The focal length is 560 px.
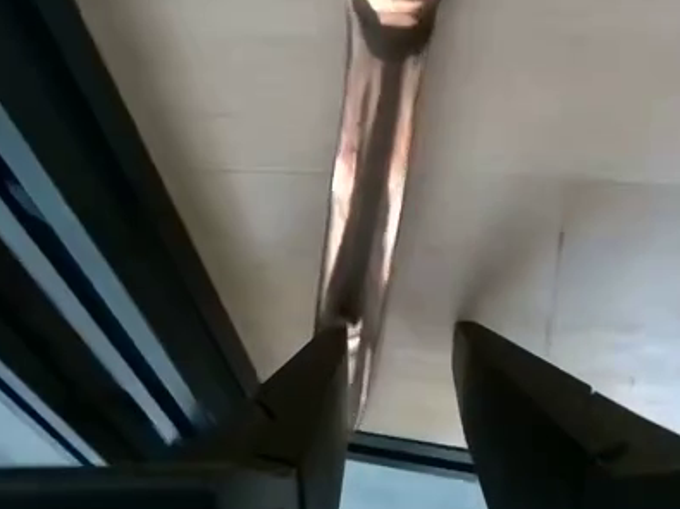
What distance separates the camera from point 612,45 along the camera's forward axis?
2.64 inches

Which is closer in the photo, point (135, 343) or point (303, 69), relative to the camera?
point (303, 69)

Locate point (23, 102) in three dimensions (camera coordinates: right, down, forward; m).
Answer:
(-0.052, -0.025, 0.090)

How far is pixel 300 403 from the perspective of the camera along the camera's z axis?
72 millimetres

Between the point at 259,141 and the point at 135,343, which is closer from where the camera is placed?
the point at 259,141

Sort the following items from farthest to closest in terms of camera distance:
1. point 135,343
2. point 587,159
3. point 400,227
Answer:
point 135,343 → point 400,227 → point 587,159

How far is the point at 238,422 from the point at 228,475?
0.106 ft

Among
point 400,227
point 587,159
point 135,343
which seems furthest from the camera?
point 135,343

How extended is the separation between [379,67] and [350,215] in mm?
28

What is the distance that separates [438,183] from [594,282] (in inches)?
1.25

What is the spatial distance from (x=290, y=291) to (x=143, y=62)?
55mm

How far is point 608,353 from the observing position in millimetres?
104

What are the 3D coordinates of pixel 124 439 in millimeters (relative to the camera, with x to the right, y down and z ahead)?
(-63, 54, 164)

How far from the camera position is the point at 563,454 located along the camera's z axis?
0.063 metres

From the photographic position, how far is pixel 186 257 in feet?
0.398

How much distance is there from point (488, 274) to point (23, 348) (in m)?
0.116

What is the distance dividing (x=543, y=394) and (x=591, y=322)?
1.28 inches

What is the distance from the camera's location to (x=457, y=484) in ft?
0.516

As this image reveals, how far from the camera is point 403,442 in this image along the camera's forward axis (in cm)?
15.7

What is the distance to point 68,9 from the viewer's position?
8.8 centimetres

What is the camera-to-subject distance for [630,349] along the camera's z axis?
10.1cm

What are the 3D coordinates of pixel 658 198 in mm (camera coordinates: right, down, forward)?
(46, -8, 79)

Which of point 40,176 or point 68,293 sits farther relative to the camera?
point 68,293
